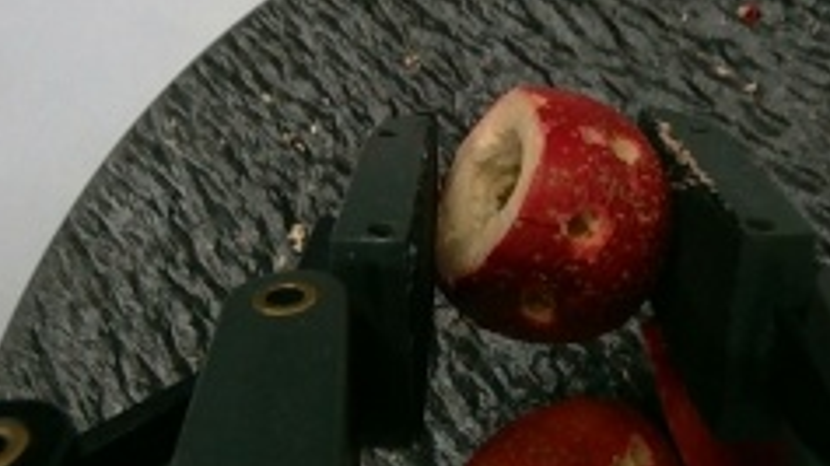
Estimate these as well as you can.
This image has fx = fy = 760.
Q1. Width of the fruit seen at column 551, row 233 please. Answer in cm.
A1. 2.6 cm

